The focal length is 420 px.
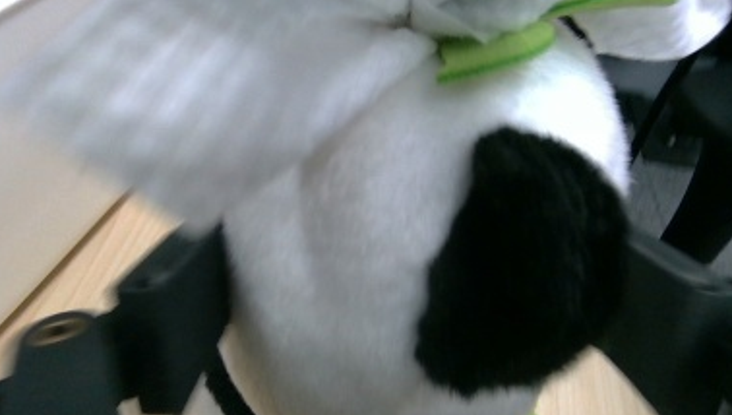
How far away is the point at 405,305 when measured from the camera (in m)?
0.070

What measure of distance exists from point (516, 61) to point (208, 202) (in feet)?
0.196

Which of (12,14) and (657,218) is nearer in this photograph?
(12,14)

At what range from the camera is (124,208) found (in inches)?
11.69

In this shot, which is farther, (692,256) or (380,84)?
(692,256)

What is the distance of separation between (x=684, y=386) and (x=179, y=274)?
0.268 ft

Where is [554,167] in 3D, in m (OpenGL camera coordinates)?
(0.030, 0.006, -0.067)

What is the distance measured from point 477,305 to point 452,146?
26 mm

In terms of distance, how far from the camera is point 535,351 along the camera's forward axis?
0.221ft

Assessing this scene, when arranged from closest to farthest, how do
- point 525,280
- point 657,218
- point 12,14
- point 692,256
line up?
point 525,280 → point 12,14 → point 692,256 → point 657,218

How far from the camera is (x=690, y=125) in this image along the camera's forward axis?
34.6 centimetres

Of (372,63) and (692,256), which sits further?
(692,256)

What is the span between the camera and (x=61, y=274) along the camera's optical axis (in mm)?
266

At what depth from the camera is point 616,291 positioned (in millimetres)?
72

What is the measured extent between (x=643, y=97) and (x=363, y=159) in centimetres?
165.4

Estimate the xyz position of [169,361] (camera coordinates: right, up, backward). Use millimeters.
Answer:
(-30, -23, -64)

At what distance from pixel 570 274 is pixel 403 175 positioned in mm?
30

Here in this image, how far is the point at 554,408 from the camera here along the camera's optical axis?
0.231 metres

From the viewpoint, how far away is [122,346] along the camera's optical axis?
0.207 feet

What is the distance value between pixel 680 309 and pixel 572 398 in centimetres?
20.4

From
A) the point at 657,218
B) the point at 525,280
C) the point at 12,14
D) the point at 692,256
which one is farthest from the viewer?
the point at 657,218

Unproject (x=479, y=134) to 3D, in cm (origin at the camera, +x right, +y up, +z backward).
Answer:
(1.9, 1.2, -7.0)

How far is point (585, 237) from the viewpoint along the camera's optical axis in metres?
0.067
